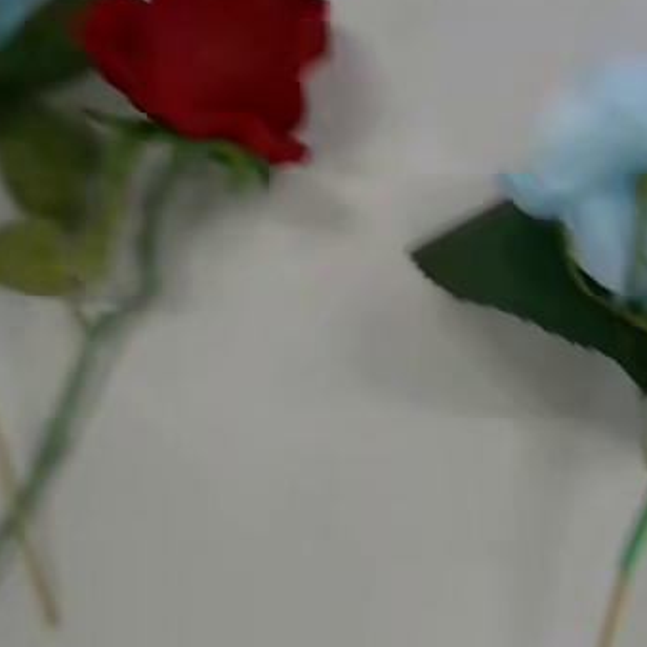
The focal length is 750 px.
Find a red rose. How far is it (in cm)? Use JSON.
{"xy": [210, 39], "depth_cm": 23.5}
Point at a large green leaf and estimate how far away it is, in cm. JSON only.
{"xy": [506, 258], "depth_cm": 24.6}
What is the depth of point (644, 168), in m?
0.219
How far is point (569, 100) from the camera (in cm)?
25.9
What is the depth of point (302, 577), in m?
0.294
